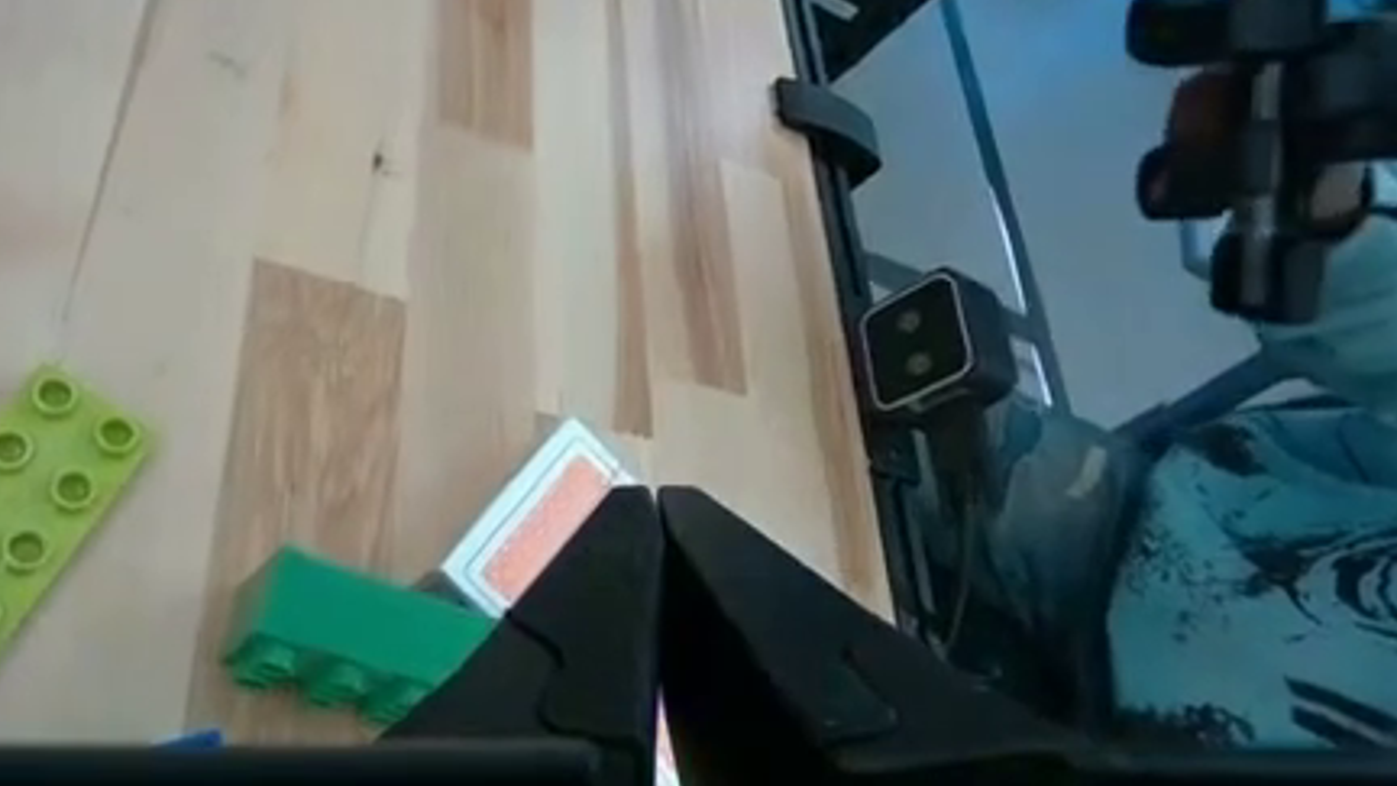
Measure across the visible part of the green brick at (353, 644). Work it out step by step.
Actual size ≈ 3.2 cm
Edge pixels: (333, 704), (375, 579)
Apparent size = √((375 - 333)² + (704 - 579)²) = 132 px
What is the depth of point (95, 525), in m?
0.24
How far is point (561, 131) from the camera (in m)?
0.39
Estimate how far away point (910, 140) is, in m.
2.27
